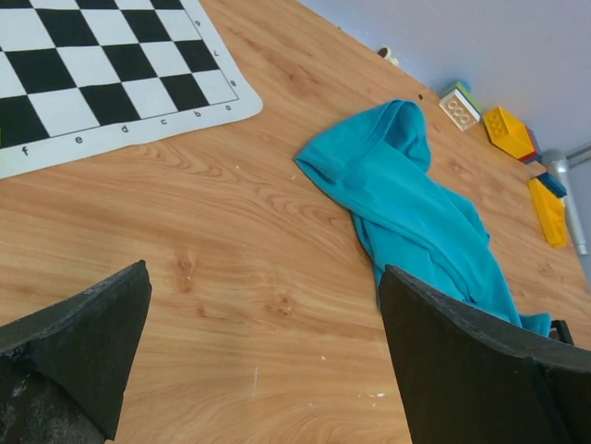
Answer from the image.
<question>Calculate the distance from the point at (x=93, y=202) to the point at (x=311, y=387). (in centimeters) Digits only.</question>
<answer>22</answer>
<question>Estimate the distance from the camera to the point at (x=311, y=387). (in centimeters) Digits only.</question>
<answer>32</answer>
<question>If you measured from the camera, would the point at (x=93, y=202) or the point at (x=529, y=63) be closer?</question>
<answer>point at (x=93, y=202)</answer>
